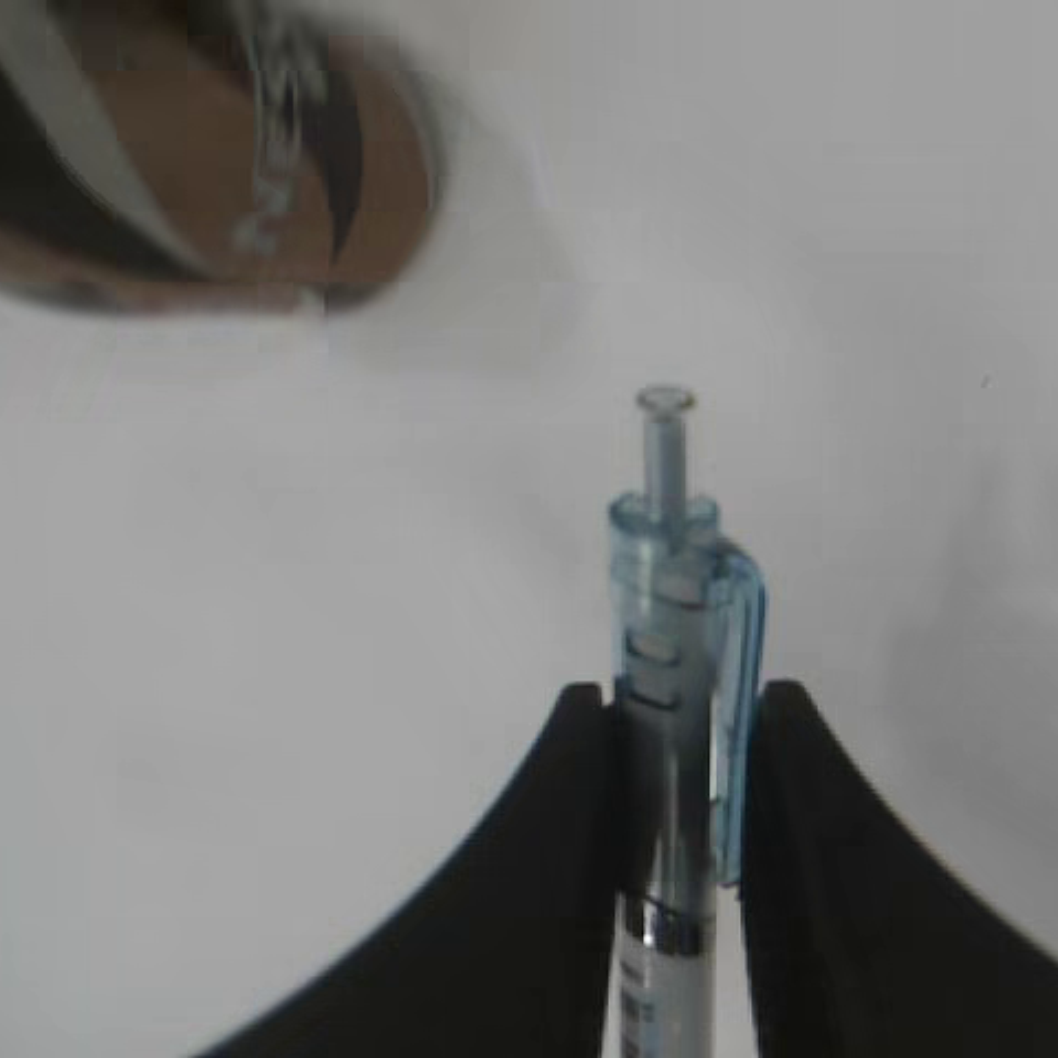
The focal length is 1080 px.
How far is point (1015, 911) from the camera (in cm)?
23.0
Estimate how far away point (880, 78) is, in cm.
20.3
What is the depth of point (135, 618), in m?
0.26
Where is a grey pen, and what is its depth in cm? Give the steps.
Pixel: (688, 594)
Endpoints: (622, 723), (750, 720)
Size in pixels = √((750 - 622)² + (723 - 720)²) = 128 px
Physical size ≈ 1.3 cm
Distance = focal length × physical size / size in pixels = 1080 × 1.3 / 128 = 11.0 cm
